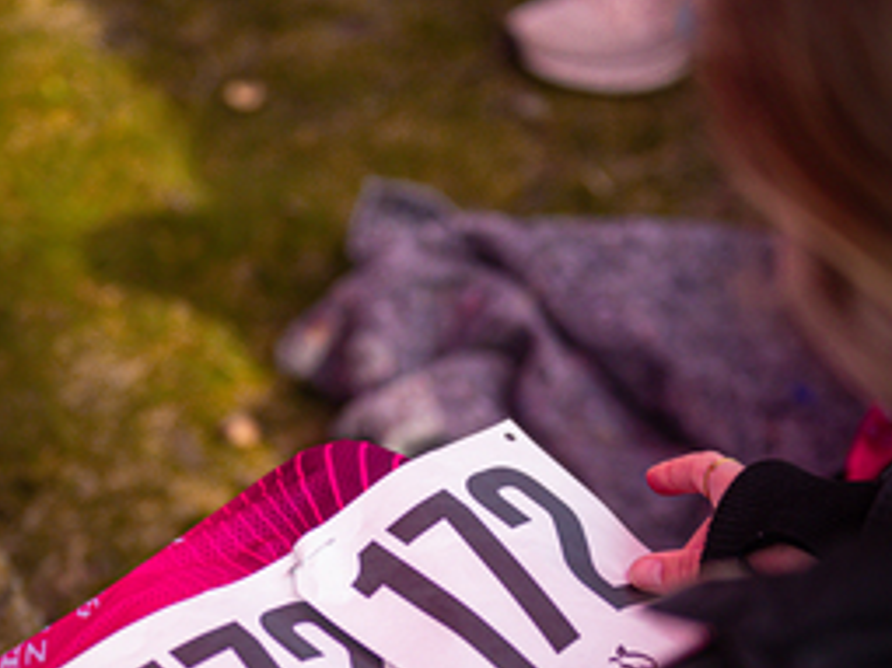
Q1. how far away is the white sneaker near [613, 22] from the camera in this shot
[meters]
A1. roughly 1.560 meters

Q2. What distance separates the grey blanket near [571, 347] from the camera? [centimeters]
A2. roughly 126.9 centimeters

